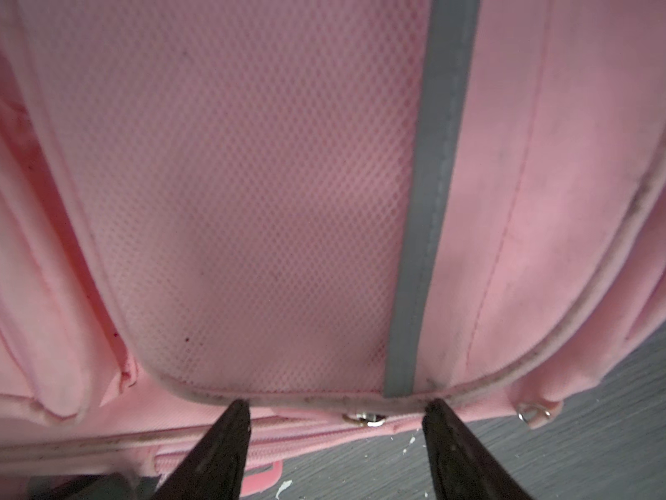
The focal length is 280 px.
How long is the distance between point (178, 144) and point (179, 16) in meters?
0.025

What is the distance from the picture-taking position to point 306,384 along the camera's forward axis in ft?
0.325

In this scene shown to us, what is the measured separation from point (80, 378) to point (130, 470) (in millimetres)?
53

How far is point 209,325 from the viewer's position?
9.5 cm

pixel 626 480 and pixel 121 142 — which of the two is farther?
pixel 626 480

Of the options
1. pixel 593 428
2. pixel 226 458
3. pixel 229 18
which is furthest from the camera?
pixel 593 428

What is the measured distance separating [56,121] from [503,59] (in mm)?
103

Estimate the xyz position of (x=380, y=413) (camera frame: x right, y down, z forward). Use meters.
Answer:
(0.017, 0.053, 0.097)

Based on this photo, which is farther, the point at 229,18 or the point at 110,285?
the point at 110,285

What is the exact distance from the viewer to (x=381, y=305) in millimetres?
88

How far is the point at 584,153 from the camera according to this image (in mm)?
61

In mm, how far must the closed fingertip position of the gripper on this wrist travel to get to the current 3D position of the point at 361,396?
5

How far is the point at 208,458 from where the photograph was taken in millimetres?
75

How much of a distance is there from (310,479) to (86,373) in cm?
13.9

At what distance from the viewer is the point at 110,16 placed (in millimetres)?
63

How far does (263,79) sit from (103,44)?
37 mm

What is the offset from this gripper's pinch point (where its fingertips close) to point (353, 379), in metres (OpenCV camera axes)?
(-0.002, -0.009, 0.004)

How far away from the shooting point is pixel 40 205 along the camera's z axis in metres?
0.084

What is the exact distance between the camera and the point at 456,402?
0.098 meters

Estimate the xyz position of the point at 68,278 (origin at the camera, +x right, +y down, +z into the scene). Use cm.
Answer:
(-8.3, 0.8, 9.2)

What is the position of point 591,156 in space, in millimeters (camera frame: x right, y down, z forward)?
(59, -20, 61)

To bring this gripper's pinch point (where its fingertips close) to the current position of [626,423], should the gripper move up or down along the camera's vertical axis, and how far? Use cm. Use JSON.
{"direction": "down", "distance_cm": 4.3}

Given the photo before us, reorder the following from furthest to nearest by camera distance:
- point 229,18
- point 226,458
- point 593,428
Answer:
point 593,428 → point 226,458 → point 229,18

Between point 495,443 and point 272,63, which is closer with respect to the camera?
point 272,63

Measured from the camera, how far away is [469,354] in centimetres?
9.5

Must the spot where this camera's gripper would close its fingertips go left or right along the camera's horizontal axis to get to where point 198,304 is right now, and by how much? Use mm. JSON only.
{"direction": "left", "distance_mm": 53}

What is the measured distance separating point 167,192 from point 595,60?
105 millimetres
